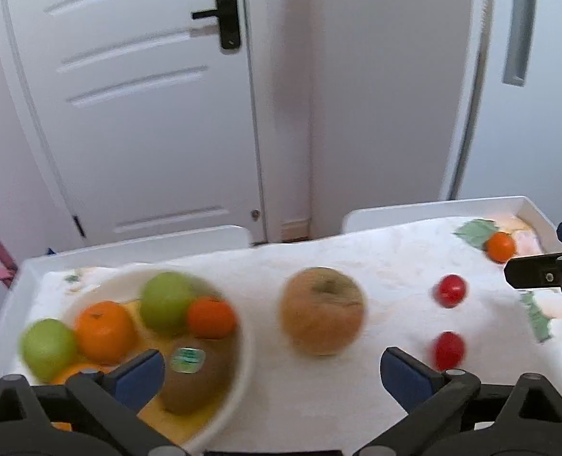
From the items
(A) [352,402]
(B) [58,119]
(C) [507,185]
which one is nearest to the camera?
(A) [352,402]

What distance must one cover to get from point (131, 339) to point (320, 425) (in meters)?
0.173

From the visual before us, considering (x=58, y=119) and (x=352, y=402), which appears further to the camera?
(x=58, y=119)

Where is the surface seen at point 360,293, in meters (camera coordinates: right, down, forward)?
(0.064, 0.052, 0.282)

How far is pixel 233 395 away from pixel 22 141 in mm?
1234

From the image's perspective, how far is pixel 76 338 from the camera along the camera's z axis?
0.253 m

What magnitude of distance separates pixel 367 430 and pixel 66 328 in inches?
9.99

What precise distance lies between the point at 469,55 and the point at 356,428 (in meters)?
0.426

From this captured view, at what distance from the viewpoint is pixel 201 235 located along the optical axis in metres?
0.374

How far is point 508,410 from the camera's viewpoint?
6.4cm

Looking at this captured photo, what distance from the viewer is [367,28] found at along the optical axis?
613mm

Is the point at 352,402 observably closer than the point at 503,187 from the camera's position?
Yes

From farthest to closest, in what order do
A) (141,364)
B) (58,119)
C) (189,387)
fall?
(58,119) > (189,387) > (141,364)

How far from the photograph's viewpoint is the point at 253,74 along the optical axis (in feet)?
3.567

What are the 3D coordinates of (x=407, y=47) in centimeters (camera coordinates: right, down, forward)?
(19.9, -29.3, 49.4)

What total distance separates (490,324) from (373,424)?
0.163 meters

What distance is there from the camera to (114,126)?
1.100m

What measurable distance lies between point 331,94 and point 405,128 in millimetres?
425

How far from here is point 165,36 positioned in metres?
0.957

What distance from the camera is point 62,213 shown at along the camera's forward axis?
1.237 meters

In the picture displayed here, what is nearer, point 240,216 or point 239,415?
point 239,415

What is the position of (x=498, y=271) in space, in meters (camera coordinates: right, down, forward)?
(0.251, 0.043, 0.357)

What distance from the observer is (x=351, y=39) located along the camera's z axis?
2.341 ft
